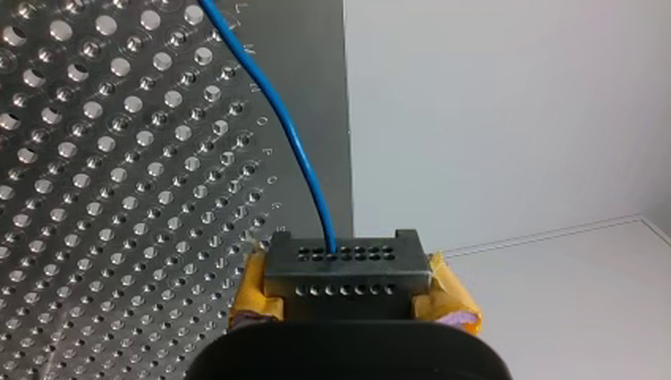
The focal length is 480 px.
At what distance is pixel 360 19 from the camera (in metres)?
0.85

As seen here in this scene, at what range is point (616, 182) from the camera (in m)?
1.31

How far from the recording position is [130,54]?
0.756 ft

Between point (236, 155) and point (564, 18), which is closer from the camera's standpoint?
point (236, 155)

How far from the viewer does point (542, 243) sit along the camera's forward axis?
53.16 inches

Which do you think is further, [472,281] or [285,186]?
[472,281]

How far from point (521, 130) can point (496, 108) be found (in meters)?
0.10

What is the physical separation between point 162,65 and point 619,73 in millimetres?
1161

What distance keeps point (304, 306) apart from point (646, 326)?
125.3 centimetres

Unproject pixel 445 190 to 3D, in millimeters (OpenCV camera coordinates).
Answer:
(271, -32, 1198)

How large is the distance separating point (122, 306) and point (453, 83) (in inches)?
33.37

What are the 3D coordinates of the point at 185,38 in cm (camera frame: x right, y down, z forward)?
(-7.3, -8.0, 23.1)

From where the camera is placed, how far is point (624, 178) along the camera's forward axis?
1303mm

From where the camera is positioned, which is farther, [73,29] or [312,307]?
[73,29]

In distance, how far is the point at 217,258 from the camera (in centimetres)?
31.8

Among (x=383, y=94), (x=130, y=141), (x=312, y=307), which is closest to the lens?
(x=312, y=307)

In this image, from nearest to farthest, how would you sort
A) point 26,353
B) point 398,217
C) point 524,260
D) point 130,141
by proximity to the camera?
point 130,141
point 26,353
point 398,217
point 524,260

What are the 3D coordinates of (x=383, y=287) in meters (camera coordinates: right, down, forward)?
(0.012, 0.022, 0.123)

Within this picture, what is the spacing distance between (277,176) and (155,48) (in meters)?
0.10

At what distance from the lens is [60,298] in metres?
0.31

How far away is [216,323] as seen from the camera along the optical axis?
0.35m

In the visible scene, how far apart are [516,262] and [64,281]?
1200mm

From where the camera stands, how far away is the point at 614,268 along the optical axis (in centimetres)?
126.2
